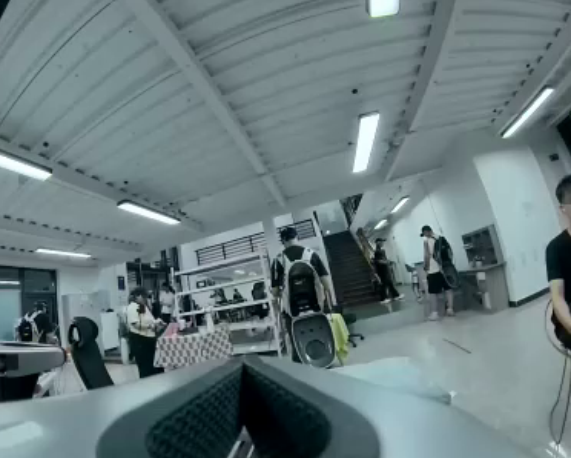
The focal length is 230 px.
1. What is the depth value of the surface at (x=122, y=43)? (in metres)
About 1.123 metres
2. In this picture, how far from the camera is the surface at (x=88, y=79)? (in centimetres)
About 122.2 centimetres
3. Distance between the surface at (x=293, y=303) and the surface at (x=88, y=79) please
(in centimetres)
About 251.5 centimetres
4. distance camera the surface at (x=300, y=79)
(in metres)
About 1.988 metres
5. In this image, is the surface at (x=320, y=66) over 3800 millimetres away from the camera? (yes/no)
No
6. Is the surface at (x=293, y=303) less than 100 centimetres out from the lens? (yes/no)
No
